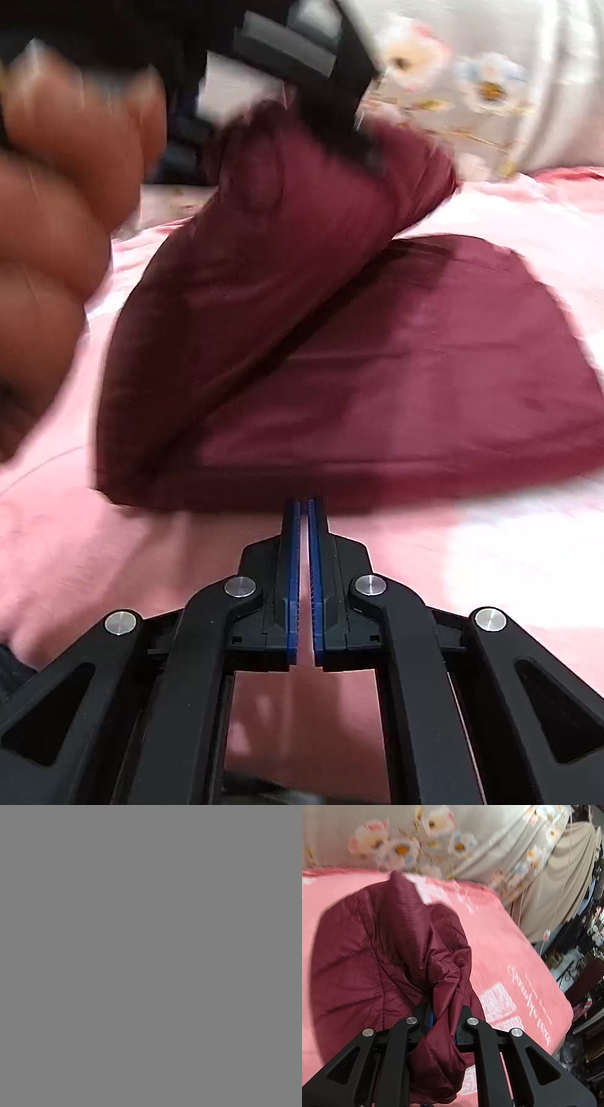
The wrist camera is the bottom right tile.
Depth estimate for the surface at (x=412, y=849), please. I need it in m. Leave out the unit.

0.530

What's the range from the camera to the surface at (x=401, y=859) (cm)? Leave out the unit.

56.3

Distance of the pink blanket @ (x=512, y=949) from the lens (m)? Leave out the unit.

0.587

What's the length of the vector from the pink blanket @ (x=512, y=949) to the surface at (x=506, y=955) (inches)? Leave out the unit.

3.1

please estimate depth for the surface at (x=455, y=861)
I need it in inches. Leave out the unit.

26.6

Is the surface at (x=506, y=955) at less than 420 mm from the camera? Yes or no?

No.

